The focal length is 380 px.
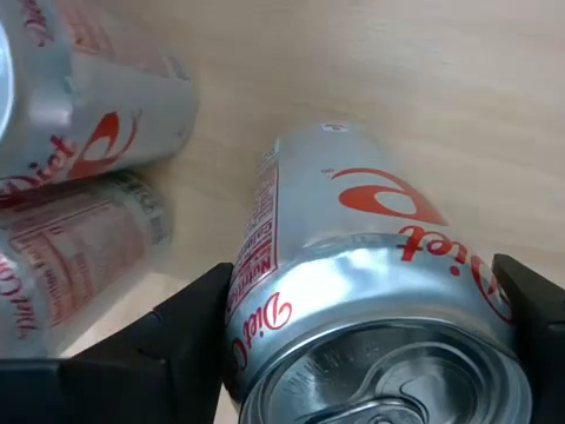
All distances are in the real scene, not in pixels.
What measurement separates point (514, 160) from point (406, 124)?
0.062 m

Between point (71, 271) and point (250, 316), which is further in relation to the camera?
point (71, 271)

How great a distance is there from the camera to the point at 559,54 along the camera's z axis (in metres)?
0.188

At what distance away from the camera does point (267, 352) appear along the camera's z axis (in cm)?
6.8

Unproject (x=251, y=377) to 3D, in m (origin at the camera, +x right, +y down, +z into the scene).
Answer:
(-0.006, 0.030, 0.069)

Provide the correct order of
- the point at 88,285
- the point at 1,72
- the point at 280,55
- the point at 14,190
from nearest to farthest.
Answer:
the point at 1,72 → the point at 14,190 → the point at 88,285 → the point at 280,55

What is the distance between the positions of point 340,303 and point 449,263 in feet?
0.073

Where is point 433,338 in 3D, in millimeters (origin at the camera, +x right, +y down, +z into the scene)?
(27, 22, 66)

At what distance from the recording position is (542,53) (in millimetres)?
189

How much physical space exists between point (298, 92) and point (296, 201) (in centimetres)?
12.3

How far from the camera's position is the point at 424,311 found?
0.064m

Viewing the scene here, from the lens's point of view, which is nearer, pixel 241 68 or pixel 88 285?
pixel 88 285

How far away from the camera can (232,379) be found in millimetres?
75

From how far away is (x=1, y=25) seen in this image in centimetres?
8.8

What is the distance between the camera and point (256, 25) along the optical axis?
0.646 ft

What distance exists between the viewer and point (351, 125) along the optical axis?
202 millimetres

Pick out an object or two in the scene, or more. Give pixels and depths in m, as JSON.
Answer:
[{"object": "silver Diet Coke can", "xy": [372, 293], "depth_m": 0.066}]
